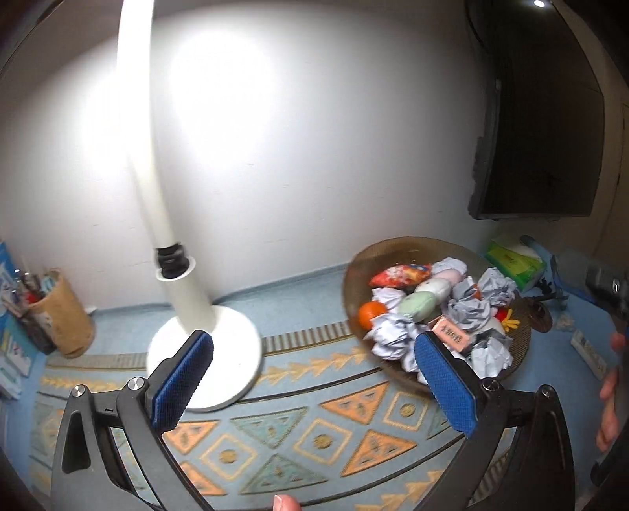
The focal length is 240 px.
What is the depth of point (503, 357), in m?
0.174
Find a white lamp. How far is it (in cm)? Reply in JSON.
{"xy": [188, 298], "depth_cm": 20.7}
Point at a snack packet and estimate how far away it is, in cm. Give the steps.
Location: (399, 275)
Edge pixels: (399, 264), (400, 289)
Apparent span = √((400 - 399)² + (289 - 264)²) = 25 px
Physical span ≈ 3.1 cm
Distance = focal length × physical span / apparent span = 240 × 3.1 / 25 = 29.8 cm
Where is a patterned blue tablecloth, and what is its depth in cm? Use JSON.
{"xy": [274, 428], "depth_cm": 20.0}
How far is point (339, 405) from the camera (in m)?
0.224
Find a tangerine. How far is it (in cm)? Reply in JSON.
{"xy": [372, 313], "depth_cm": 25.3}
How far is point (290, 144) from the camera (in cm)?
22.0
